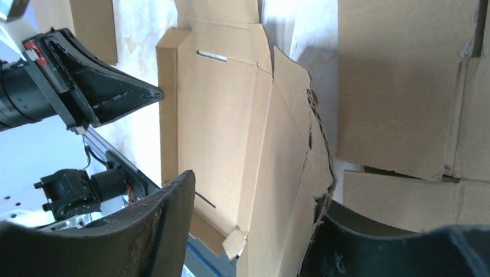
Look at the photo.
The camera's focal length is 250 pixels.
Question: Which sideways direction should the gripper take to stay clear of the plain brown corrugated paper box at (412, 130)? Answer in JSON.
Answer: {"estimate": "left"}

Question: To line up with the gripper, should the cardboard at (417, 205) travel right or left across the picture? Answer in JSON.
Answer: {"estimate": "left"}

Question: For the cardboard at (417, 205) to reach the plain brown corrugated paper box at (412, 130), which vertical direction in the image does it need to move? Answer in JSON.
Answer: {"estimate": "up"}

